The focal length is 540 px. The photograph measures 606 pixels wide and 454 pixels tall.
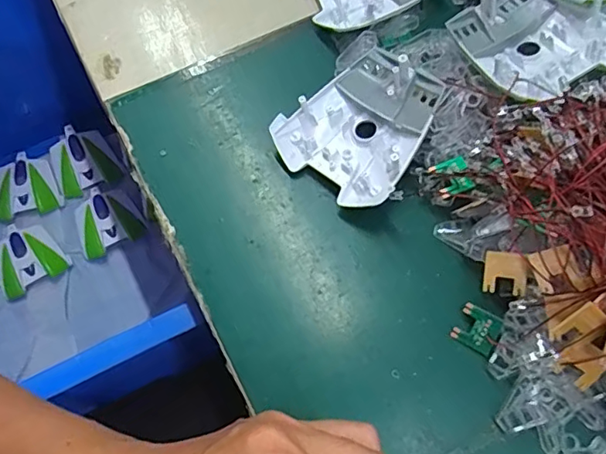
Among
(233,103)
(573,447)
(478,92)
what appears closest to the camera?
(573,447)

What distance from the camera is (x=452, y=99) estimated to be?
1.245ft

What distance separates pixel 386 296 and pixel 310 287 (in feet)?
0.168

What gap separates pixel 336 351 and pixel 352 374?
1.8cm

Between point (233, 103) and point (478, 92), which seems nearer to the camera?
point (478, 92)

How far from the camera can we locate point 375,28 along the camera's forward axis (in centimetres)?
43.2

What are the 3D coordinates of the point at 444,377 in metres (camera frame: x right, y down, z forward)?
(0.089, 0.095, 0.339)

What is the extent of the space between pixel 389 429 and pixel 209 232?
0.177m

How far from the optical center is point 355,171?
380mm

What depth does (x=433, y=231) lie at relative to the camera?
1.240 ft

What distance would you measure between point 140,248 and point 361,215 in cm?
48.8

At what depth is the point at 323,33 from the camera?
44.6 cm

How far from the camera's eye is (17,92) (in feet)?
2.543

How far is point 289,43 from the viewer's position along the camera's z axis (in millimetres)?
442

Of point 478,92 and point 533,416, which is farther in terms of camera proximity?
point 478,92

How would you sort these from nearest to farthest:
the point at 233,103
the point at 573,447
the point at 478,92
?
the point at 573,447
the point at 478,92
the point at 233,103

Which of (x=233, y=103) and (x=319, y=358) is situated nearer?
(x=319, y=358)

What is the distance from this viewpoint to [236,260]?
37.2cm

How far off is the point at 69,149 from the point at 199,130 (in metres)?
0.489

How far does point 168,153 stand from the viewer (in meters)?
0.405

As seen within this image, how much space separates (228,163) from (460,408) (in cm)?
23.1

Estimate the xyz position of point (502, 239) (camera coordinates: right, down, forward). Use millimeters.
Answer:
(129, 8, 347)

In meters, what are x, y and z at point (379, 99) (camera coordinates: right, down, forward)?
(0.056, -0.093, 0.392)
